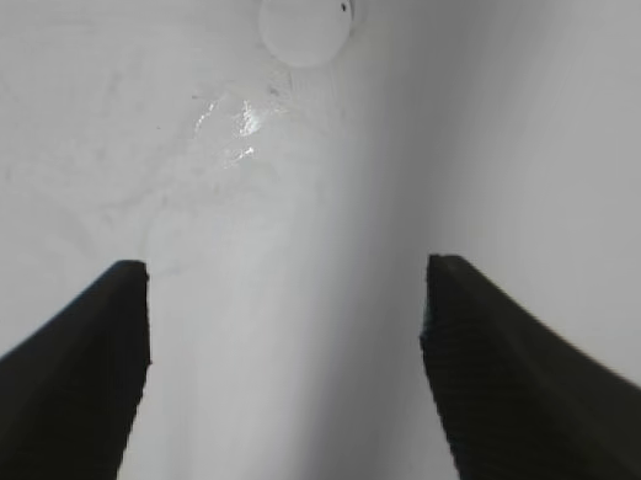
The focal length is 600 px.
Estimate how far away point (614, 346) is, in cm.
29.3
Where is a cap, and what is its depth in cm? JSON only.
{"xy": [308, 16], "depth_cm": 25.3}
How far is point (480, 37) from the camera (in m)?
0.254
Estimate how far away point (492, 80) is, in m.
0.259
